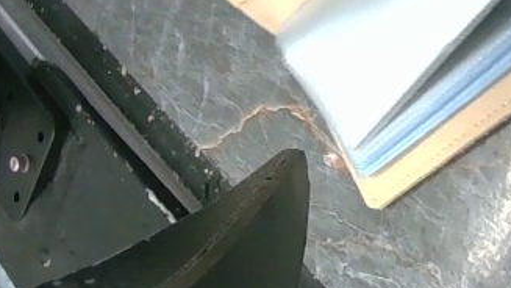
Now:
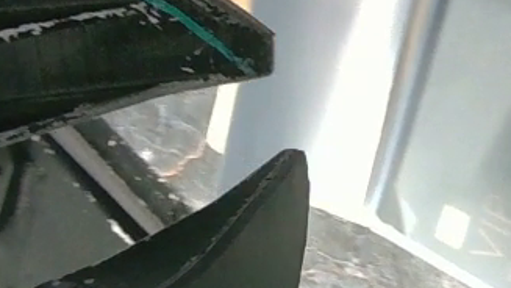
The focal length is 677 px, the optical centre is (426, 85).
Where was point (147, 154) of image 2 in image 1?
[188, 127]
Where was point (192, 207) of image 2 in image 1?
[224, 182]
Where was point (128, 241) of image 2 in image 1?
[164, 210]
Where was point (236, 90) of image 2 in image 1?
[281, 69]
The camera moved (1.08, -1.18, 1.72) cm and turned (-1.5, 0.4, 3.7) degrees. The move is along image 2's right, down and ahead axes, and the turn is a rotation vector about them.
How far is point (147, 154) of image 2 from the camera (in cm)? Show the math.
In image 1: (188, 127)
Lens distortion: small
Corrected for the turn = (188, 127) rotated by (1.5, -0.4, -3.7) degrees = (186, 125)
Parallax in x = 186 - 147 = 39 px
Pixels from centre = 186 - 426 = -240 px
Depth = (focal length * move right - pixels from centre * move ahead) / parallax = (677 * 1.08 - (-240) * 1.72) / 39 = (731.16 - (-412.8)) / 39 = 1143.96 / 39 = 29.3 cm
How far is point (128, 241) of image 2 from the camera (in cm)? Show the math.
In image 1: (164, 210)
Lens distortion: small
Corrected for the turn = (164, 210) rotated by (1.5, -0.4, -3.7) degrees = (168, 209)
Parallax in x = 168 - 128 = 40 px
Pixels from centre = 168 - 426 = -258 px
Depth = (focal length * move right - pixels from centre * move ahead) / parallax = (677 * 1.08 - (-258) * 1.72) / 40 = (731.16 - (-443.76)) / 40 = 1174.92 / 40 = 29.4 cm
